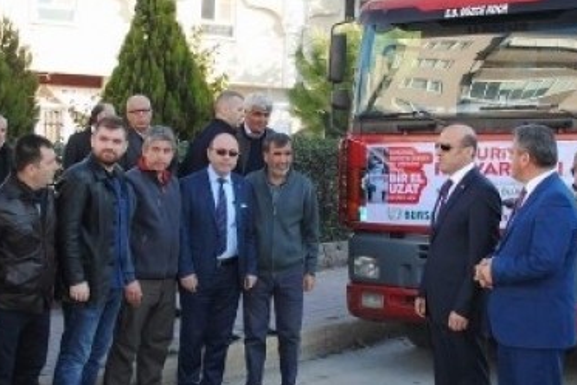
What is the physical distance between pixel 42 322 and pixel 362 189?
3071 mm

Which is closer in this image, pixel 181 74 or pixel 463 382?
pixel 463 382

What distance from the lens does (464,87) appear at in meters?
8.06

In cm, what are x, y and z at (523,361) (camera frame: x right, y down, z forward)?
(113, 81, 534)

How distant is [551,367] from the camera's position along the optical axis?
5315 millimetres

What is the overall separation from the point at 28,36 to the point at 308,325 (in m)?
19.7

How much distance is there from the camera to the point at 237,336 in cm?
917

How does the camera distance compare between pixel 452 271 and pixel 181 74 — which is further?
pixel 181 74

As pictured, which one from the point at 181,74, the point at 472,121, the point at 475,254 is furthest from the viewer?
the point at 181,74

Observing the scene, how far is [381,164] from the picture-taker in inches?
323

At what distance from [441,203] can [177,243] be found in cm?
174

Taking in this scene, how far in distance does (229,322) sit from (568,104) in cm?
276

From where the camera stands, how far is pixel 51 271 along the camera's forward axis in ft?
20.0

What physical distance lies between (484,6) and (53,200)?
12.0 ft

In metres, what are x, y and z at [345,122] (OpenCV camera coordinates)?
(0.47, -0.58, 9.04)

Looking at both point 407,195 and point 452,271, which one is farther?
point 407,195

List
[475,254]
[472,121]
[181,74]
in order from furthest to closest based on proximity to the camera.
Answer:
[181,74], [472,121], [475,254]

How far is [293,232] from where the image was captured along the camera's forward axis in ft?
24.2

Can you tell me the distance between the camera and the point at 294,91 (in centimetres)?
2885

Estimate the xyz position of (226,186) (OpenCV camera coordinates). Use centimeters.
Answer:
(-41, -4, 729)

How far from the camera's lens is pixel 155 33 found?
1603cm

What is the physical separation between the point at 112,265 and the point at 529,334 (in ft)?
8.29

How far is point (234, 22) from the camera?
31.2 metres
